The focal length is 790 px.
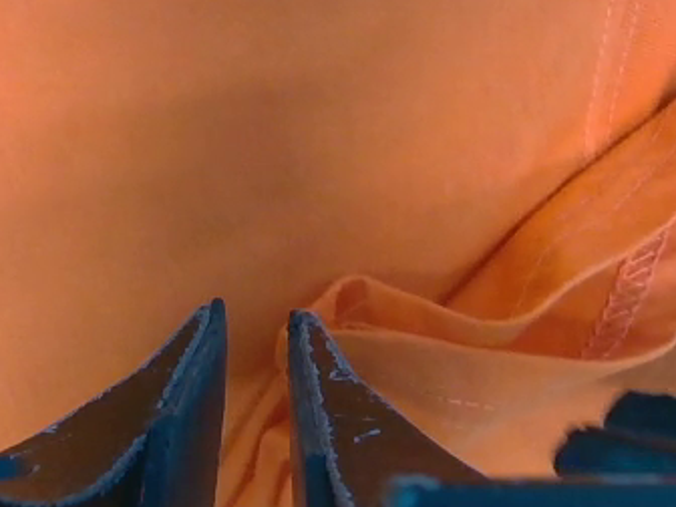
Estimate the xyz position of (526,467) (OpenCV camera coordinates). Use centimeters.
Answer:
(4.8, 5.5, 20.9)

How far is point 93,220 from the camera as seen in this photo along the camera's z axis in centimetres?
14.7

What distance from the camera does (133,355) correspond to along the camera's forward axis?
15.9 cm

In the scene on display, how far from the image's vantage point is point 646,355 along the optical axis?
0.173m

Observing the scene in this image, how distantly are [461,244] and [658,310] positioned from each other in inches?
1.76

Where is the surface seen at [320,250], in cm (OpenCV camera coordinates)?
(-0.4, -0.1, 17.1)

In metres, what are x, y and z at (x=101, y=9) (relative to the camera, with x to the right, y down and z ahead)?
(-0.042, -0.043, 0.135)

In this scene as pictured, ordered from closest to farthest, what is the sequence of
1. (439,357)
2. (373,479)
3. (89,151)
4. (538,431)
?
(373,479), (89,151), (439,357), (538,431)

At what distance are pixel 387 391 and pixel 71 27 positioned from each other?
9.7 cm

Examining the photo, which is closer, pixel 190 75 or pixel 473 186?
pixel 190 75

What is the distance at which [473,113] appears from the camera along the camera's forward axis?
177mm

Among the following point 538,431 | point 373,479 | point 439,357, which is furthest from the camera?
point 538,431

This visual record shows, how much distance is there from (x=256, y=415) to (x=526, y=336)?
0.062m

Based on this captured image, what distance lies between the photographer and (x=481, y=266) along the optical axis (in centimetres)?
19.1

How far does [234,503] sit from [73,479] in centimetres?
10.8

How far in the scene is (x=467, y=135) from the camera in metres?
0.178

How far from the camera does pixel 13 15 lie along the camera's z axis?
0.129m

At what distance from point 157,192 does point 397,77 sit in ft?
0.183

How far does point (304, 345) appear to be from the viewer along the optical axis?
0.122 metres

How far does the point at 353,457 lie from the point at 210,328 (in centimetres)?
5.4

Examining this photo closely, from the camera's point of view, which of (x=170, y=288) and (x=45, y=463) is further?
(x=170, y=288)

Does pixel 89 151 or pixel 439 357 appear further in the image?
pixel 439 357

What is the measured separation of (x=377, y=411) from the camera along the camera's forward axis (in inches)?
3.81
